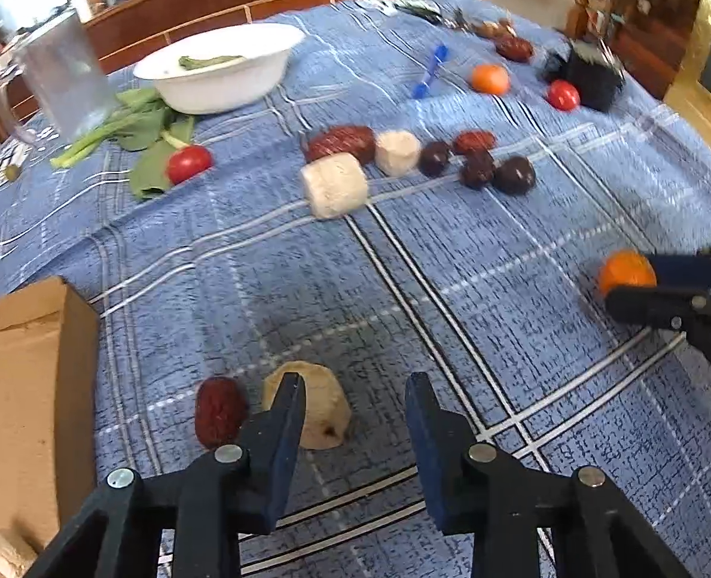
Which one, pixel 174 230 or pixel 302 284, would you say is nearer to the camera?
pixel 302 284

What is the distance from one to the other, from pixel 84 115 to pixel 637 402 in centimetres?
49.1

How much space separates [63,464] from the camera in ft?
0.354

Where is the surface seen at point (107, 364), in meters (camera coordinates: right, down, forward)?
(-0.136, 0.042, 0.165)

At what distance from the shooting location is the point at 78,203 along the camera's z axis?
234 mm

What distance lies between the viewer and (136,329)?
0.176m

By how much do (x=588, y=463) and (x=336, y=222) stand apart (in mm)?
179

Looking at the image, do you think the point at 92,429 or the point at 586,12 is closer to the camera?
the point at 92,429

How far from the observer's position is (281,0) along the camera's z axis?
2.109 feet

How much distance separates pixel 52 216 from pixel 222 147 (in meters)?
0.167

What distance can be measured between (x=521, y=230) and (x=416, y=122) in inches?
4.49

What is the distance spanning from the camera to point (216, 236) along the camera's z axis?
0.204 metres

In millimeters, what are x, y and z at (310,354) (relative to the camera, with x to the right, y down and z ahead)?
(-20, 30, 163)

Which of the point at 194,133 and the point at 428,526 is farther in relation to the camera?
the point at 194,133

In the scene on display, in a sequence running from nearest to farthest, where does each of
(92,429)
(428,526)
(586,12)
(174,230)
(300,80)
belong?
(428,526), (92,429), (174,230), (300,80), (586,12)

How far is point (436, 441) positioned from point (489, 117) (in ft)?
0.836

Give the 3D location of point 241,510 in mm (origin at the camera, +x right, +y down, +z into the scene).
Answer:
(-22, 44, 61)

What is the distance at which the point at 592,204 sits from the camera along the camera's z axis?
0.202m

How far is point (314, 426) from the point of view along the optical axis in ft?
0.420

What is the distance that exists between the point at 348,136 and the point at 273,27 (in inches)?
7.62

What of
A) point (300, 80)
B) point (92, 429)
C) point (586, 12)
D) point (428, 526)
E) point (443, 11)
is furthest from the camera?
point (586, 12)

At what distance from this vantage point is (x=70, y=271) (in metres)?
0.199

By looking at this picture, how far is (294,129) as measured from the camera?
0.258 meters
